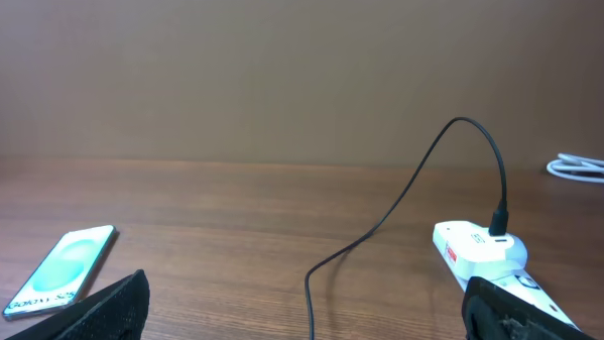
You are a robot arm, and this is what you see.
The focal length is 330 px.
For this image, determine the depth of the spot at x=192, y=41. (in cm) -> 58.7 cm.
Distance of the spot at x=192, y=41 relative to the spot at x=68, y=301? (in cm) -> 44.5 cm.
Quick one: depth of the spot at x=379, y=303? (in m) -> 0.319 m.
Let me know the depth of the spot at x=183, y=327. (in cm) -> 30.6 cm.
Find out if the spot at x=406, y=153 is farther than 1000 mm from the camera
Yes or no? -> No.
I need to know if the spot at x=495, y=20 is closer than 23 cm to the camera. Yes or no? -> No.
